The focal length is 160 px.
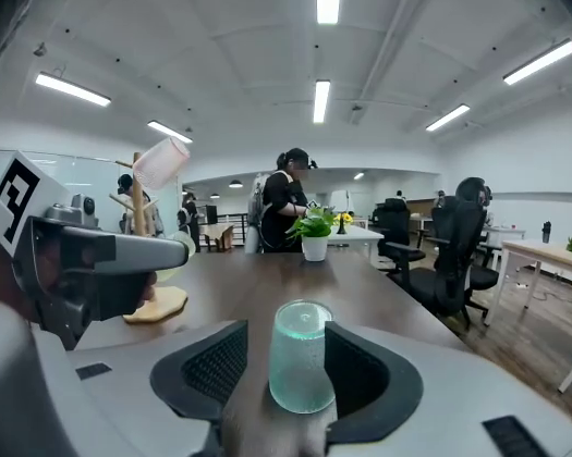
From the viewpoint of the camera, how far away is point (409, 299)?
0.304 meters

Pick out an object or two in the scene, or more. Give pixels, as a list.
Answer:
- teal cup [302, 355]

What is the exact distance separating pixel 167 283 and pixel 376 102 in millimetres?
4420

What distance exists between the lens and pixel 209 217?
360.3cm

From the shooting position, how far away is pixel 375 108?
318.7 centimetres

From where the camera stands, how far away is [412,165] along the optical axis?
397.4cm

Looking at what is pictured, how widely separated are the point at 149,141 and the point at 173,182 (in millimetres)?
1341

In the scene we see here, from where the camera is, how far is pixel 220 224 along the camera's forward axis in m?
3.861

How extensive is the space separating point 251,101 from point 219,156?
181.5 cm

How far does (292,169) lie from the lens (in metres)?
1.284

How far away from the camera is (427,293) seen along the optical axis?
0.809m

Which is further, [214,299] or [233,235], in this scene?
[233,235]

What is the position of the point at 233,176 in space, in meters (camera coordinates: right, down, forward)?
(-1.570, -1.573, 4.787)

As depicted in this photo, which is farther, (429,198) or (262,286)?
(429,198)

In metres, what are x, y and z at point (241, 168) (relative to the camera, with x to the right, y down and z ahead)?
(-1.265, -1.730, 4.512)

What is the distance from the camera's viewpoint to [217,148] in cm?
442.6

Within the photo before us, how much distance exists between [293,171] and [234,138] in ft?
13.243

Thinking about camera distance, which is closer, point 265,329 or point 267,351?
point 267,351
